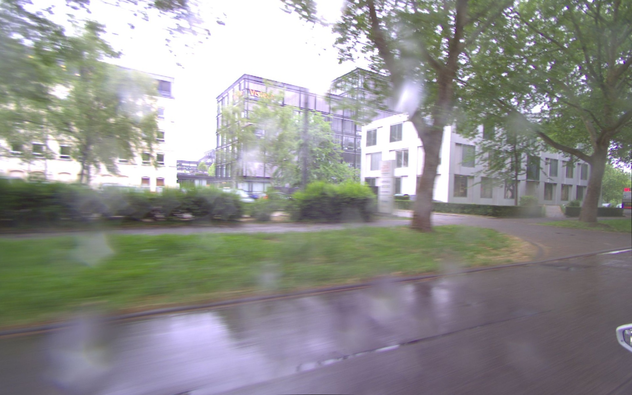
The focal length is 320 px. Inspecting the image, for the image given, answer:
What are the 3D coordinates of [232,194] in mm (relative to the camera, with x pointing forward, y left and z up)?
(13679, 3623, 224)

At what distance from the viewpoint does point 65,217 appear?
10839 mm

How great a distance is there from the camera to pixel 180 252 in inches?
299

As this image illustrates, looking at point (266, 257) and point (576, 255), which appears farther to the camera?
point (576, 255)

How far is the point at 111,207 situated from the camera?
37.8ft

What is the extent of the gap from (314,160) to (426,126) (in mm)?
35882

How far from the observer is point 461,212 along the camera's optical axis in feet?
78.2

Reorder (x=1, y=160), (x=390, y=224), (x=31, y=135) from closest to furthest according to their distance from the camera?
(x=390, y=224) → (x=31, y=135) → (x=1, y=160)

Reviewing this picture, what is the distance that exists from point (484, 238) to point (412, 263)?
17.0 ft

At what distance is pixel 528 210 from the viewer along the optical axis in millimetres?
25969

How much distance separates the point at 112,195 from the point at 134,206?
2.64 feet

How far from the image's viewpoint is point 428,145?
39.7ft

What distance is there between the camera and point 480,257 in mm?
8406

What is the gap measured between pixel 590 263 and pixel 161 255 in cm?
1064

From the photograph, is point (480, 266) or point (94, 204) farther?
point (94, 204)

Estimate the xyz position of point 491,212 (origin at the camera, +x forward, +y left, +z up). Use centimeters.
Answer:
(2340, -1253, -88)

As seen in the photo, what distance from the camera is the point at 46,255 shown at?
250 inches

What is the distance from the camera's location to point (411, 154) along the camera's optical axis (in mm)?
40464

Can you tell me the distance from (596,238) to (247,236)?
14.4m

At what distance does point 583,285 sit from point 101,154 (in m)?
31.0

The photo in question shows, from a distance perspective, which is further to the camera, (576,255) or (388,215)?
(388,215)

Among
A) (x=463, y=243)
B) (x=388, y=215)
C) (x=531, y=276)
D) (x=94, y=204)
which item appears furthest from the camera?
(x=388, y=215)

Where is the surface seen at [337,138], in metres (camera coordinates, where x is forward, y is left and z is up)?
(48.00, -2.80, 8.78)
